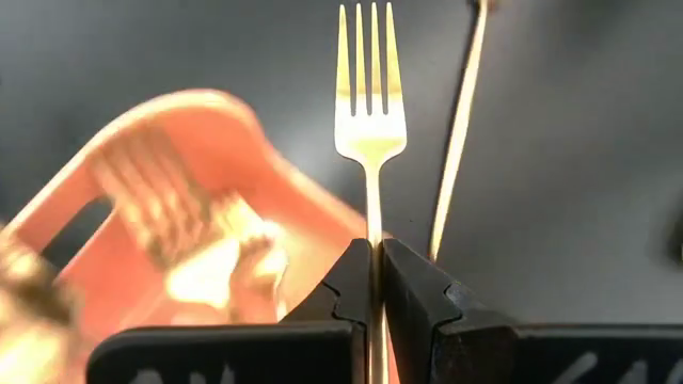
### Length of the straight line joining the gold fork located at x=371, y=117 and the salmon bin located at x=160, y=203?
I get 107 mm.

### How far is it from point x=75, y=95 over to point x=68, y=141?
Looks like 26 mm.

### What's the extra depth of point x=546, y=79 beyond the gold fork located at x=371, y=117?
Close to 92 mm.

